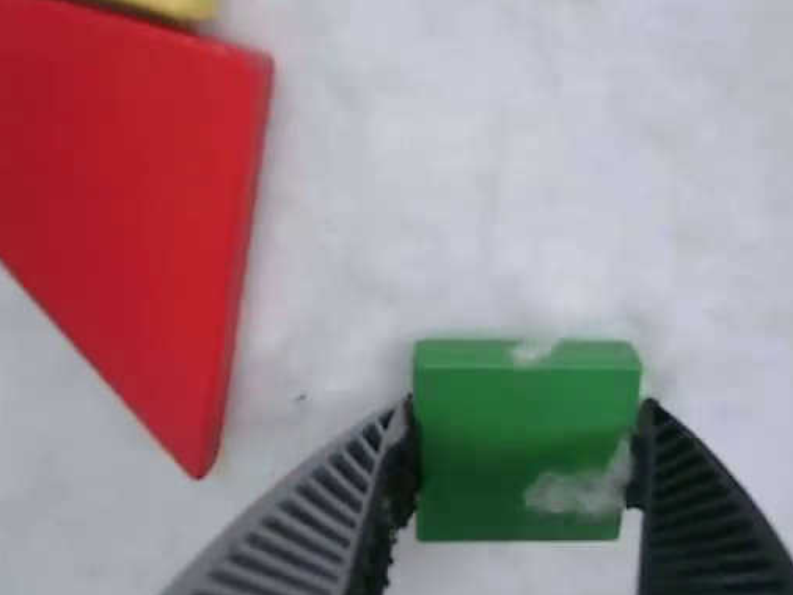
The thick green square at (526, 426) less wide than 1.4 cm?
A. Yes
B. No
B.
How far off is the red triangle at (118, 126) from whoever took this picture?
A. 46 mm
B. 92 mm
B.
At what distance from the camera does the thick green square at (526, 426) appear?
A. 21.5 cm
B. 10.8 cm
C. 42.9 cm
B.
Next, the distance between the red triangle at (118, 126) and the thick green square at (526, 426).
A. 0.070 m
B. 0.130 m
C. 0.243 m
A.
